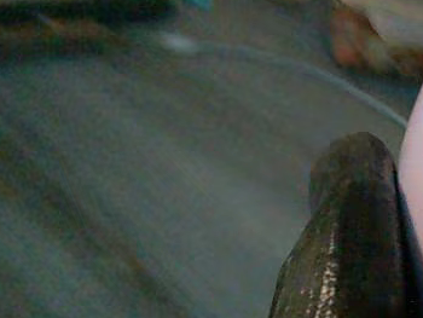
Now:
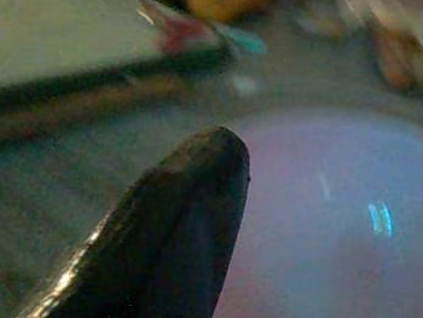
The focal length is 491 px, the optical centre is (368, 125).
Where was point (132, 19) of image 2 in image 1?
out of view
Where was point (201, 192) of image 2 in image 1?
on the gripper
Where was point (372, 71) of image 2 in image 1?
[324, 47]
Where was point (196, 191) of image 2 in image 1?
on the gripper
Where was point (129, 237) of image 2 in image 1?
on the gripper
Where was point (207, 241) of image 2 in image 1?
on the gripper
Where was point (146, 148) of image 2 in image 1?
[48, 102]
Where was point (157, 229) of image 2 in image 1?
on the gripper
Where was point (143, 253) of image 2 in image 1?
on the gripper
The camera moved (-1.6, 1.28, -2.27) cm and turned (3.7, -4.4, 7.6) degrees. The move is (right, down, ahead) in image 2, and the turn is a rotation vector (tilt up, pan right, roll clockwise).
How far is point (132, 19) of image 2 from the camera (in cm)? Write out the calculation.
Match in image 1: out of view, so can't triangulate
Estimated depth ≈ 44.6 cm
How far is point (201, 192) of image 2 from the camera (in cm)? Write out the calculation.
Match in image 1: it moves with the camera, so can't triangulate
Estimated depth ≈ 7.3 cm
